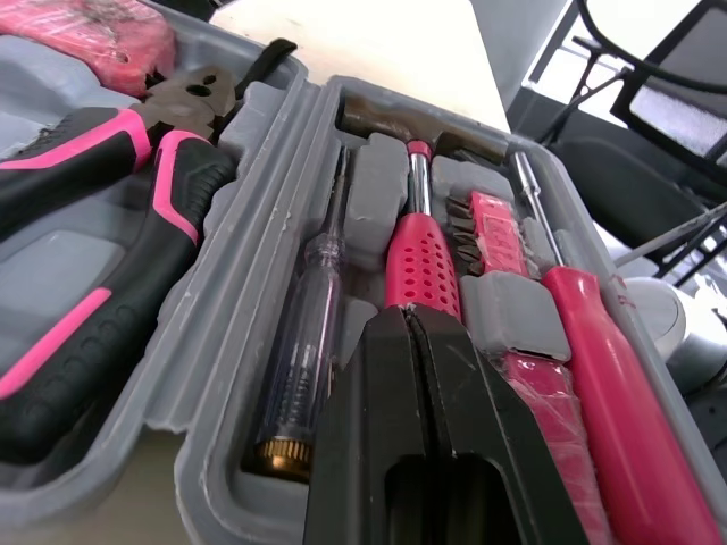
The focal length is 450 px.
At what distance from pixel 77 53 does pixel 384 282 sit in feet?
0.417

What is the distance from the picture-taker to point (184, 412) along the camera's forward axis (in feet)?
0.248

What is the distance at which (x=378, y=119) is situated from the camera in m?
0.184

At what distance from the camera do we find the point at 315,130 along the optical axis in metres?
0.152

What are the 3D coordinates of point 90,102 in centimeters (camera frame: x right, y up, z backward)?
(-8.8, 5.5, -13.7)

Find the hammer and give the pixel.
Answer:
[414,243]

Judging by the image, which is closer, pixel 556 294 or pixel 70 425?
pixel 70 425

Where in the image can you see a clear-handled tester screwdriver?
[301,363]

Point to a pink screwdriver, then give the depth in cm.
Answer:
(591, 342), 11.8 cm

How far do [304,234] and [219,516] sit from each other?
7.3 cm

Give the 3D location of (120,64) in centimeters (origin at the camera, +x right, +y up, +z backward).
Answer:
(-8.5, 7.3, -15.0)

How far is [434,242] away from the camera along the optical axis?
0.133m

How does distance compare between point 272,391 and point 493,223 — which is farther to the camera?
point 493,223

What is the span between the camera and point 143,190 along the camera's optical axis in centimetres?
12.8

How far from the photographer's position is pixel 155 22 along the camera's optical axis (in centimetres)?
16.9

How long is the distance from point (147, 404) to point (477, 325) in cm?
8.0

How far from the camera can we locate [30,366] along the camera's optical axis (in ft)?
0.243

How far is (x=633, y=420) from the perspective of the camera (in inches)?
4.00

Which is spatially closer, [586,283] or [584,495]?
[584,495]

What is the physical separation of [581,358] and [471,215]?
2.48 inches
